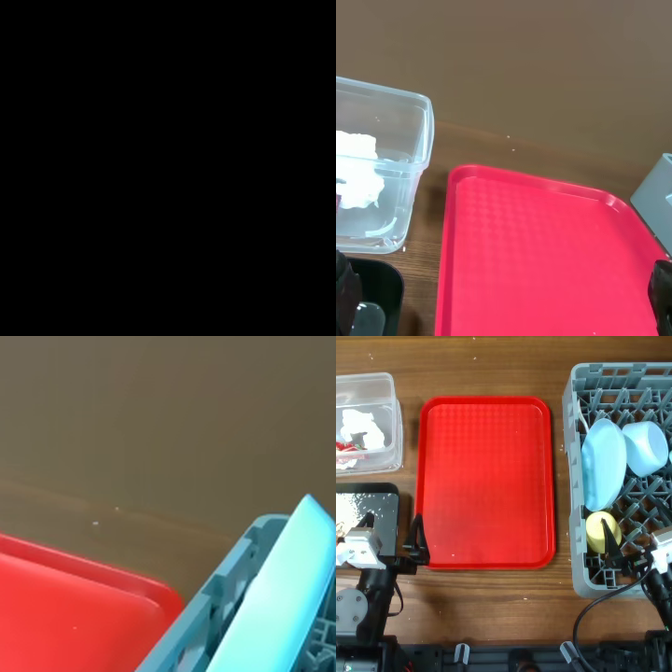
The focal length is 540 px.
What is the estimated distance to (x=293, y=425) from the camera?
1.890 ft

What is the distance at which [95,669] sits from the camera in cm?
39.2

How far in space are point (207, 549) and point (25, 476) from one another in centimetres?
28.3

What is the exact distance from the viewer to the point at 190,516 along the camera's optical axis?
0.658 m

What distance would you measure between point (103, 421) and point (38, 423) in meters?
0.093

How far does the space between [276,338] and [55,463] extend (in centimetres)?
32.0

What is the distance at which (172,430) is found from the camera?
0.633 metres

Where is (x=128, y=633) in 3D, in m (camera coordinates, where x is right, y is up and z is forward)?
(-0.031, -0.105, 0.437)

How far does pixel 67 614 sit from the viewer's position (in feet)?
1.492

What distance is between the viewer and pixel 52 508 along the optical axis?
671 mm

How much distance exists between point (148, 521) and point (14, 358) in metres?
0.259

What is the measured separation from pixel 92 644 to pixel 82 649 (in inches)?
0.40

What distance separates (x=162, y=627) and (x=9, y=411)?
1.311 ft

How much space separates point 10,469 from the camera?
0.743m

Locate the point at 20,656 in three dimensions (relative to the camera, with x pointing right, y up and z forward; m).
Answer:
(-0.107, -0.112, 0.399)

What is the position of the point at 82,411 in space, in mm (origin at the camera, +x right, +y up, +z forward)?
(-102, 111, 673)

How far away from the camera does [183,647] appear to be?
0.244 meters

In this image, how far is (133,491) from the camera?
67.8 centimetres
